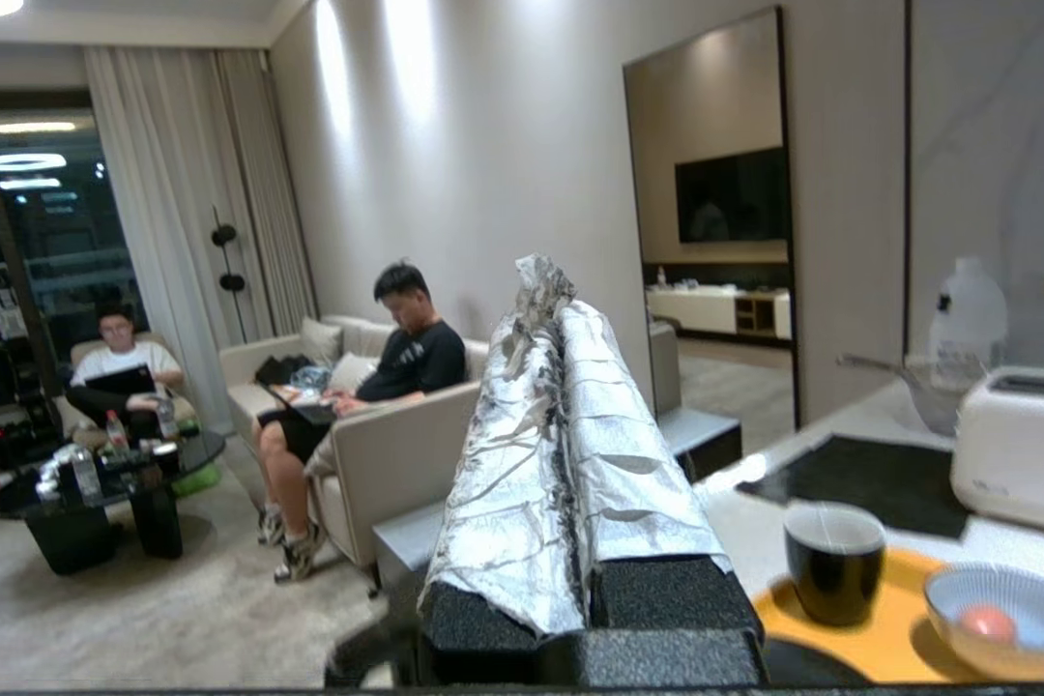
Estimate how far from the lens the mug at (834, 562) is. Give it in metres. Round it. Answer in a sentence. The mug at (834, 562) is at a depth of 0.60 m.
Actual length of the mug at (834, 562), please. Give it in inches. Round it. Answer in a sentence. A ruler laid along the mug at (834, 562) would read about 5 in.
